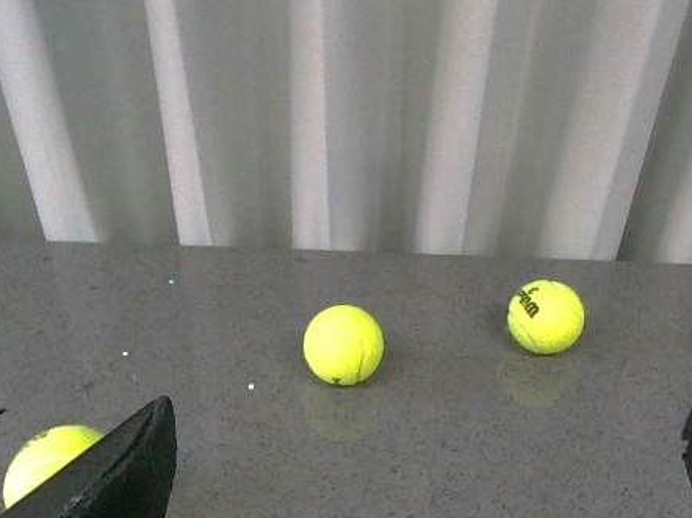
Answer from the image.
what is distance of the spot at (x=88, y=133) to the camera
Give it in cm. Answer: 70.1 cm
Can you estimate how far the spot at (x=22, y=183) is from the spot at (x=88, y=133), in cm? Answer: 12.0 cm
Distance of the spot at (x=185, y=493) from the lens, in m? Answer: 0.421 m
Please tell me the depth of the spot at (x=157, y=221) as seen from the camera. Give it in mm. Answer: 767 mm
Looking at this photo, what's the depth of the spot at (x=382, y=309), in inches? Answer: 25.2 in
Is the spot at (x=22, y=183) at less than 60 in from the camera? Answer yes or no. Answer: Yes
